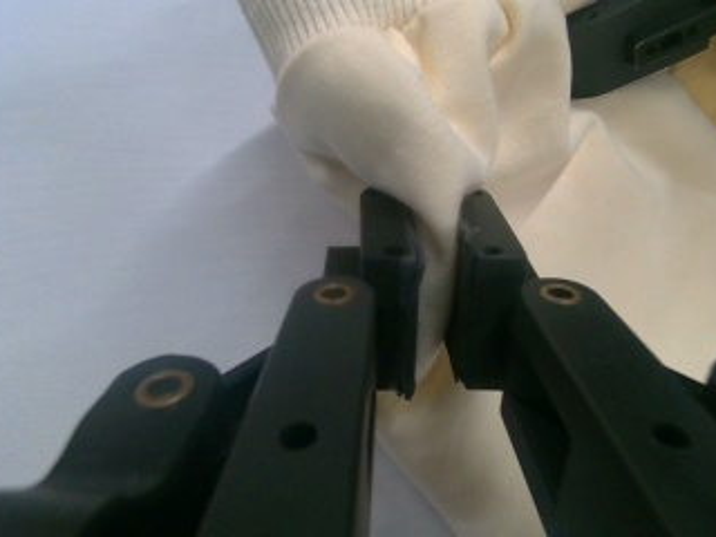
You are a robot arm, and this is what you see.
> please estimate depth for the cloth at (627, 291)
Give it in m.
Around 0.150 m.
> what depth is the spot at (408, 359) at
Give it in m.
Around 0.089 m.
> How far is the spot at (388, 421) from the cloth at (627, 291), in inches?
Around 3.8 in.
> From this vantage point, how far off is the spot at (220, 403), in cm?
Around 6.6 cm.
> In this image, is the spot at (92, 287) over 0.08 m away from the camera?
Yep.
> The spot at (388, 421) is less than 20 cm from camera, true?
Yep.
